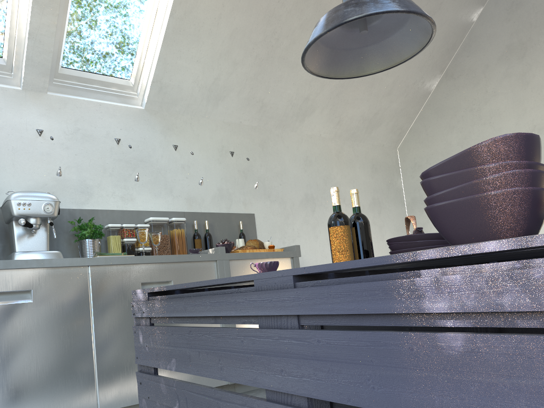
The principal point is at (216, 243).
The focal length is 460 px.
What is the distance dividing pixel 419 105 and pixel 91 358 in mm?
4761

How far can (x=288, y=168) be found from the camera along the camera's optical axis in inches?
187

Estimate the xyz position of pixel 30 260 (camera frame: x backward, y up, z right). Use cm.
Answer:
(-272, -10, -108)

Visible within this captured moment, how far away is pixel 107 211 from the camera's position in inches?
142

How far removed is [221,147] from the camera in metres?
4.33

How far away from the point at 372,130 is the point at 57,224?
150 inches

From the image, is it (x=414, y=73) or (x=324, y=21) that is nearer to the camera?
(x=324, y=21)

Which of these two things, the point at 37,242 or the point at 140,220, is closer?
the point at 37,242

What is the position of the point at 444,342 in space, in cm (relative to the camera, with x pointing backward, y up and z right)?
(-65, -14, 32)

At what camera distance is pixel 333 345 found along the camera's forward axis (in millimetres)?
828

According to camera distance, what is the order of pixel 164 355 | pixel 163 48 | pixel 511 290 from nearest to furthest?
1. pixel 511 290
2. pixel 164 355
3. pixel 163 48

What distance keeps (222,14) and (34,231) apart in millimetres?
2264

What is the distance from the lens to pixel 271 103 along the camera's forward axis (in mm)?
4500

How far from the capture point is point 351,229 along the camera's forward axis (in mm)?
1917

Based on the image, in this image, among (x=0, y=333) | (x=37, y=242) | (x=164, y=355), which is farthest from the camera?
(x=37, y=242)

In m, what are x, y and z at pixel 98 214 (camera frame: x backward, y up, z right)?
(-3.58, 0.22, -0.89)

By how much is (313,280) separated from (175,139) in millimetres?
3307

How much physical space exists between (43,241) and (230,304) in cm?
235

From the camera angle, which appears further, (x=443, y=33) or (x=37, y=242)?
(x=443, y=33)

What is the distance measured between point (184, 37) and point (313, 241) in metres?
2.32

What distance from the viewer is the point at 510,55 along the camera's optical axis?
472 centimetres

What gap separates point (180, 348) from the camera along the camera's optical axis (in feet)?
4.25

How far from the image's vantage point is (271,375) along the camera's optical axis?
975 mm
